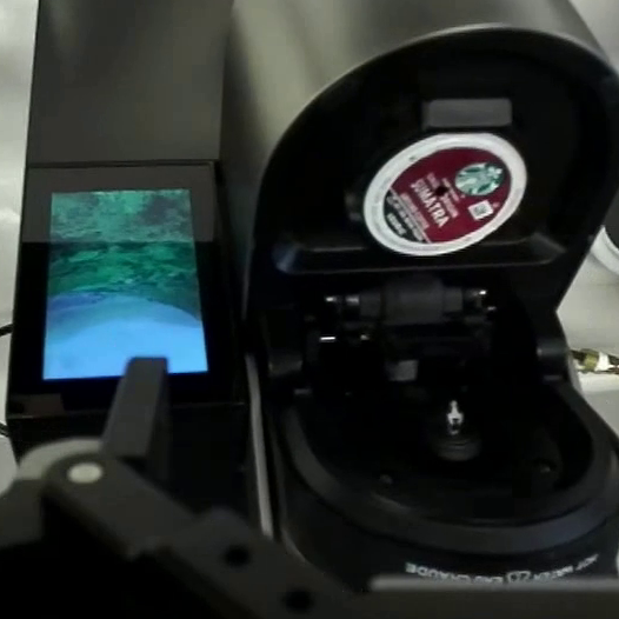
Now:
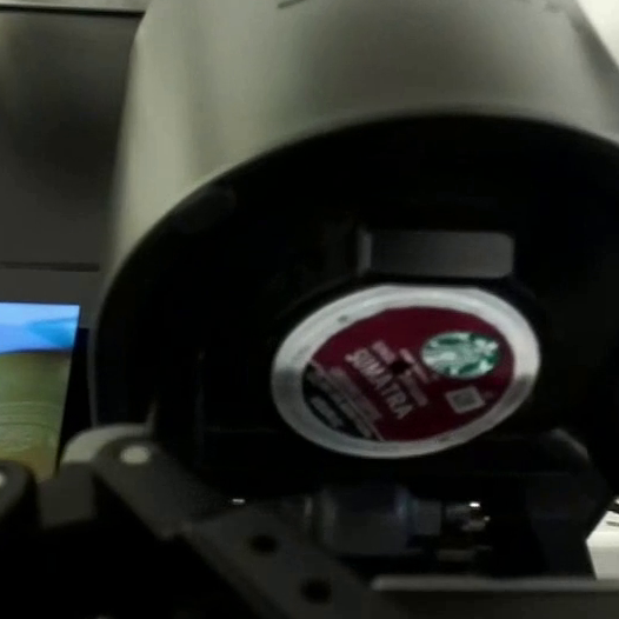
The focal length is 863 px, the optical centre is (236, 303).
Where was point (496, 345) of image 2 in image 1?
[500, 170]
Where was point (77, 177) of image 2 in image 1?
[162, 98]
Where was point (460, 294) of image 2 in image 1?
[480, 138]
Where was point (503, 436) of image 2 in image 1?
[501, 240]
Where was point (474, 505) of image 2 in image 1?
[483, 292]
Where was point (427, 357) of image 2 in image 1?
[458, 182]
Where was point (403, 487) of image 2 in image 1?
[438, 279]
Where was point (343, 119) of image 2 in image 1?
[418, 35]
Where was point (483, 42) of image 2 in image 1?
out of view
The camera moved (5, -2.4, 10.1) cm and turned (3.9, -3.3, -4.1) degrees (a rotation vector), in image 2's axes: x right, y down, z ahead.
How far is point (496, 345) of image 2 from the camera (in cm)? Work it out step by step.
Match in image 1: (500, 170)
Lens distortion: small
Without the rotation = (500, 170) rotated by (-3.9, 3.3, 4.1) degrees = (560, 249)
Parallax in y = 249 - 345 = -96 px
Pixels from centre = 249 - 303 = -54 px
Depth = (focal length × move down - pixels from centre × move ahead) / parallax = (863 × (-2.4) - (-54) × 10.1) / (-96) = (-2071.2 - (-545.4)) / (-96) = -1525.8 / (-96) = 15.9 cm
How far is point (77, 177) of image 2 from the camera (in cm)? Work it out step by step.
Match in image 1: (162, 98)
Lens distortion: small
Without the rotation = (162, 98) rotated by (-3.9, 3.3, 4.1) degrees = (225, 157)
Parallax in x = 225 - 77 = 148 px
Pixels from centre = 225 - 236 = -11 px
Depth = (focal length × move right - pixels from centre × move ahead) / parallax = (863 × 5 - (-11) × 10.1) / 148 = (4315 - (-111.1)) / 148 = 4426.1 / 148 = 29.9 cm
